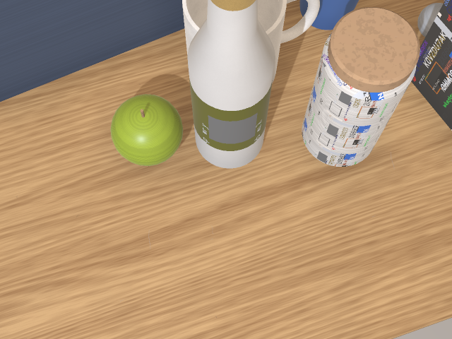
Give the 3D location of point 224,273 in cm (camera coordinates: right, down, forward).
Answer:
(-0.1, 8.5, 53.4)

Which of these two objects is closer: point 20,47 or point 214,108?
point 214,108

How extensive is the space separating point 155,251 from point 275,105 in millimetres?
168

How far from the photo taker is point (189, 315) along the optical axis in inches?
20.56

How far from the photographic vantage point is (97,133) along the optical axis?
0.58m

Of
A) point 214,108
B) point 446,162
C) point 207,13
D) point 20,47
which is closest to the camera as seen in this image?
point 207,13

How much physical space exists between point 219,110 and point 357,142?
119 millimetres

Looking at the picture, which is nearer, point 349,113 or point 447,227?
point 349,113

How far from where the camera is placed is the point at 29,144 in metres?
0.57

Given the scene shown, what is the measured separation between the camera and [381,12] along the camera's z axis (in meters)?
0.44

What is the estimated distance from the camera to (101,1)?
525 mm

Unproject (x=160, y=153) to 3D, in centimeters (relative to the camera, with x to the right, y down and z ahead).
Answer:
(-5.3, -1.3, 53.0)

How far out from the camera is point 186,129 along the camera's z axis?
57.8cm

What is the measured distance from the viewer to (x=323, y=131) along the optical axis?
0.51 metres

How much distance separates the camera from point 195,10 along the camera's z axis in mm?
552

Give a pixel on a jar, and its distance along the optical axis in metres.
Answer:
[359,84], 0.431 metres

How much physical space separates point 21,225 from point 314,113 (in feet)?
0.85

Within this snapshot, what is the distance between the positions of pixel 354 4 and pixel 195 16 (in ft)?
0.47
